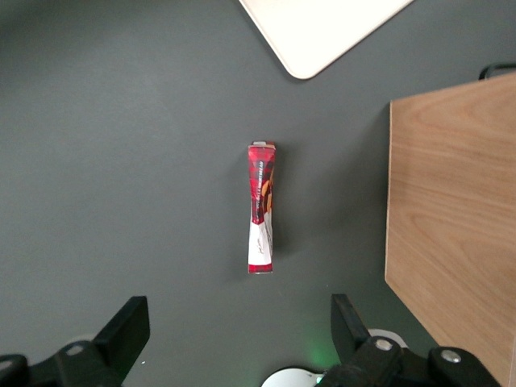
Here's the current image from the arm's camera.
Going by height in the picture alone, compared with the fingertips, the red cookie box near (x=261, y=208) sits higher.
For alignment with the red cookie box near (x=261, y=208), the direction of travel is right.
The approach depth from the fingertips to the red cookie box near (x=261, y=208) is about 0.33 m.
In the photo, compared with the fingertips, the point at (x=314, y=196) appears higher.
